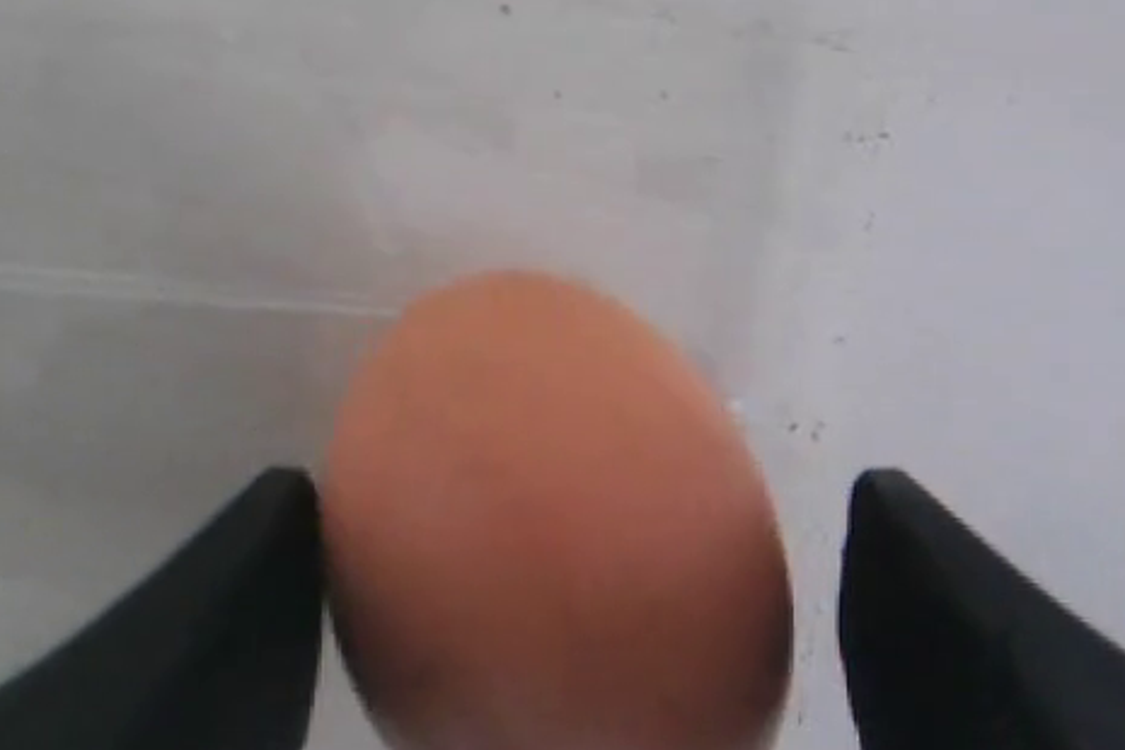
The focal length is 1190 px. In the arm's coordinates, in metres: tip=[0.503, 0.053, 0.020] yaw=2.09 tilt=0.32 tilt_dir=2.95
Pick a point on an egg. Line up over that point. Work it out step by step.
Egg: pixel (560, 567)
Going straight down, the gripper lands at: (596, 551)
Gap right in the picture ≈ -0.008 m
Gap up in the picture ≈ 0.008 m
Picture right, in the arm's axes = (cos(yaw), sin(yaw)) = (cos(2.09), sin(2.09)) = (-0.496, 0.868)
Picture up, in the arm's axes = (-sin(yaw), cos(yaw)) = (-0.868, -0.496)
Move = gap right · picture right + gap up · picture up = -0.008 · (-0.496, 0.868) + 0.008 · (-0.868, -0.496) = (-0.003, -0.011) m
New position = tip + move = (0.503, 0.053) + (-0.003, -0.011) = (0.500, 0.042) m
Distance to move = √((-0.003)² + (-0.011)²) = 0.011 m
Already lined up (within 0.02 m)? 0.011 < 0.02, so yes
